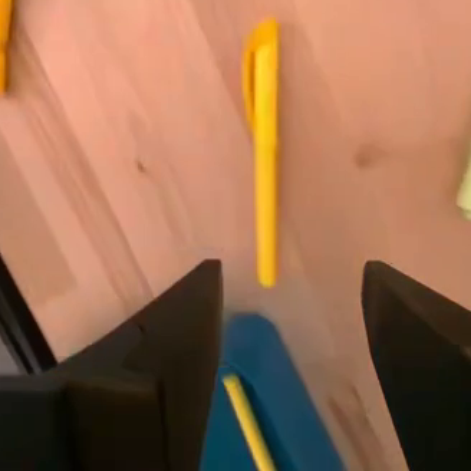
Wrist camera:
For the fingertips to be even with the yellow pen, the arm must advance 0.14 m.
